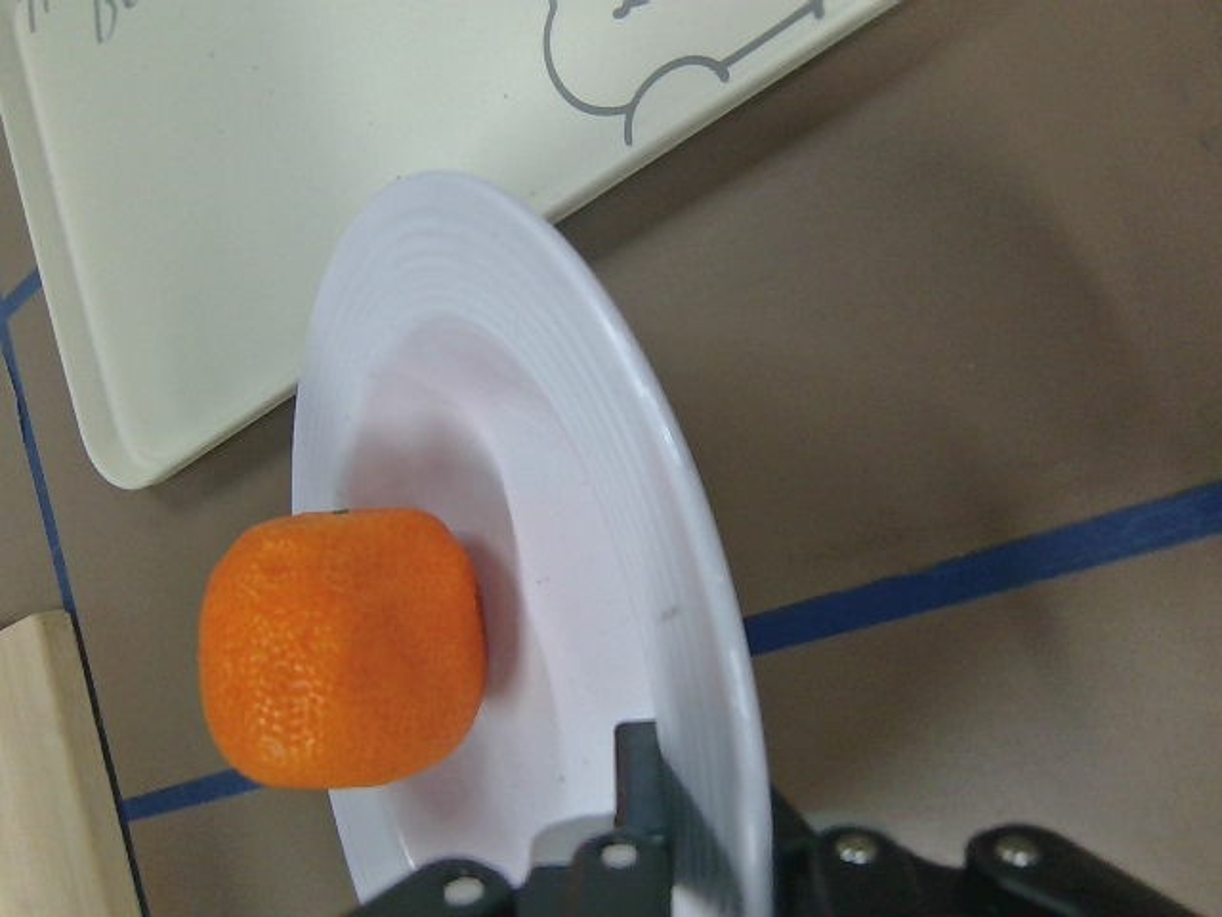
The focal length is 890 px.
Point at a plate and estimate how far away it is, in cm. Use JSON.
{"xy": [482, 392], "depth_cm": 19.8}
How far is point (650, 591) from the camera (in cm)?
12.9
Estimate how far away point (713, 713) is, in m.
0.119
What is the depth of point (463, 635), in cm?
21.8
